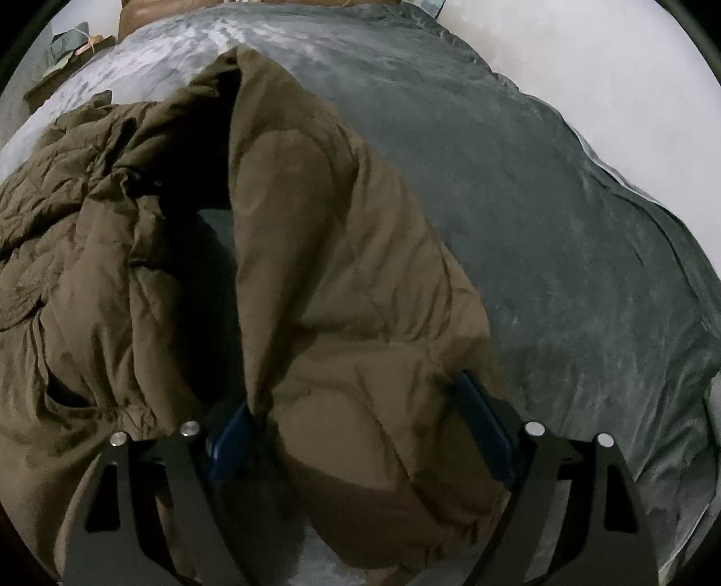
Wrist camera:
point (429,153) z-depth - 11.3 inches
point (320,190) distance from viewpoint - 4.0 inches
shallower of point (333,449) and point (505,236) - point (333,449)
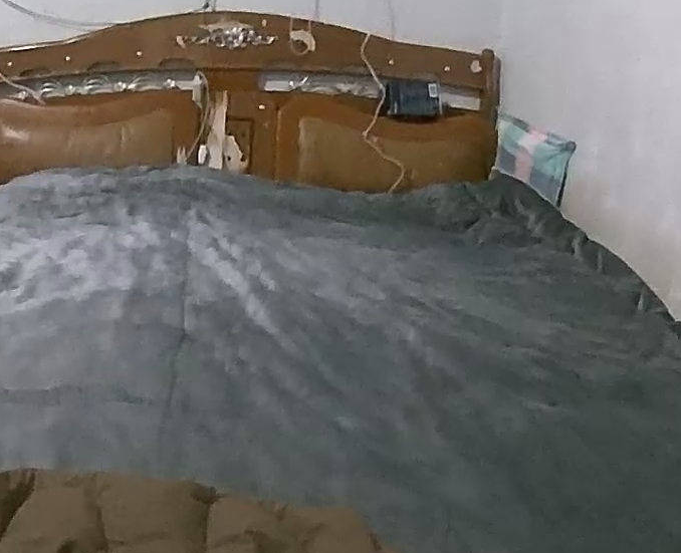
point (43,175) z-depth - 63.2 inches
point (255,134) distance from viewpoint - 78.0 inches
shallower of point (292,249) and point (31,277) - point (31,277)
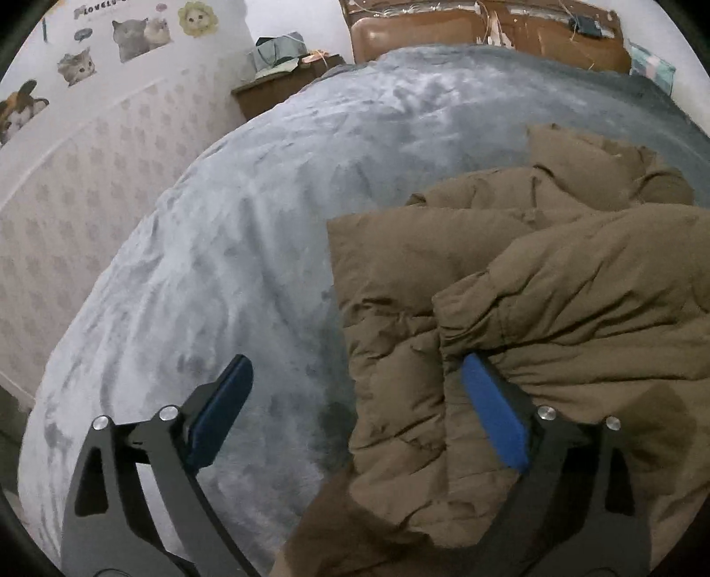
point (139,392) z-depth - 5.6 inches
point (282,346) distance from viewpoint - 6.0 inches
shallower of point (462,424) and point (561,175) - point (462,424)
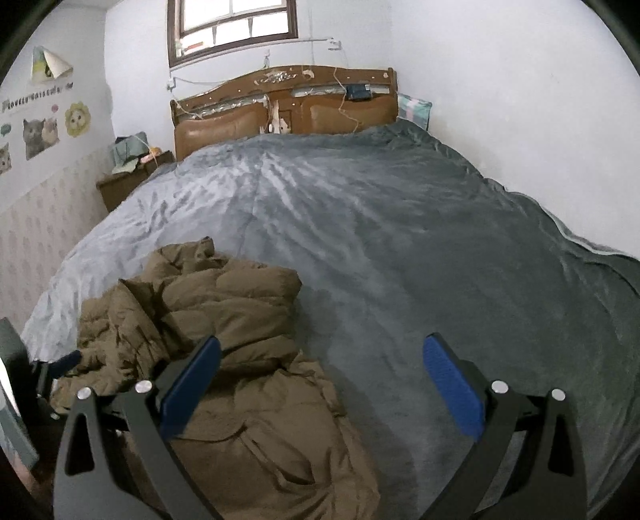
point (505,366) z-depth - 10.7 inches
point (358,164) distance from viewpoint - 40.7 inches
shallower of point (451,371) and point (295,126) - point (451,371)
